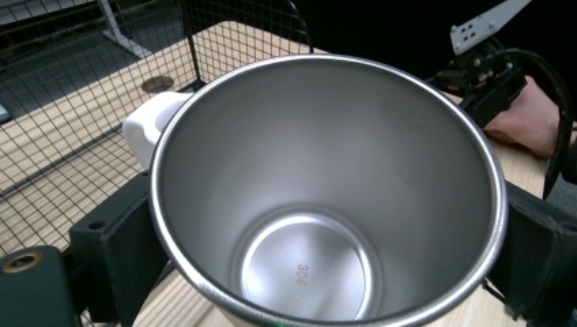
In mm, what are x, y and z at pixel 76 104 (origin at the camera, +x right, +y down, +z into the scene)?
(-310, -87, 429)

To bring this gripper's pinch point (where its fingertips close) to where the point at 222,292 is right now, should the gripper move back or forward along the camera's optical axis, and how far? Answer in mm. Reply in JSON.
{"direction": "back", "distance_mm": 58}

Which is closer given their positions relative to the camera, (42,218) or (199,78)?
(42,218)

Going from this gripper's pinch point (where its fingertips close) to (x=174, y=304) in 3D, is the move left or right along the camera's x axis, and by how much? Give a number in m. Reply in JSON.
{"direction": "left", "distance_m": 0.104}

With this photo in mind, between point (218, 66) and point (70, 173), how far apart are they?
0.943 ft

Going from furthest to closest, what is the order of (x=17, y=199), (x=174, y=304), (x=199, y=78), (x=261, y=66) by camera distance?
(x=199, y=78), (x=17, y=199), (x=174, y=304), (x=261, y=66)

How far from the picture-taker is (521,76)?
0.320 meters

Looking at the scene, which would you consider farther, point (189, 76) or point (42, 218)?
point (189, 76)

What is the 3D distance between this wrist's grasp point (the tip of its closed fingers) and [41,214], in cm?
32.6

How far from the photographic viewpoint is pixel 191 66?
20.18 inches

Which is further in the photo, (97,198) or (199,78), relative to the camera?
(199,78)

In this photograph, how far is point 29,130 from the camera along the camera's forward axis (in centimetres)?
38.5

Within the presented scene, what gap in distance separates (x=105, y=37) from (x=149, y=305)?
230.1 centimetres

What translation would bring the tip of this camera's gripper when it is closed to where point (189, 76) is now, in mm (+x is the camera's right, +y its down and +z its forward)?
(-173, -151, 374)

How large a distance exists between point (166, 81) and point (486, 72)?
1.443 ft

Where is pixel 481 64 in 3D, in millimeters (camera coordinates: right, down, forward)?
(200, -103, 305)

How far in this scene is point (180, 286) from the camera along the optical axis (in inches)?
9.94

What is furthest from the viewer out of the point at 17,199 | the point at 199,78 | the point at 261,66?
the point at 199,78

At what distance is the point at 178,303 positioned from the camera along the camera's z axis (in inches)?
9.60

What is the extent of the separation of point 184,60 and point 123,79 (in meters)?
0.106

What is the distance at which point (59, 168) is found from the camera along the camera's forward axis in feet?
1.127

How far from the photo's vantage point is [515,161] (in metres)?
0.364

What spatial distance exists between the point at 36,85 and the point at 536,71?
83.69 inches

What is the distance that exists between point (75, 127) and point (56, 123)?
2.9 cm

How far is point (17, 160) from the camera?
353 mm

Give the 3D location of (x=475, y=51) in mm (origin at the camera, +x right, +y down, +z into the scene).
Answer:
(199, -120, 312)

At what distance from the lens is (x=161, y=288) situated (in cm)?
25.2
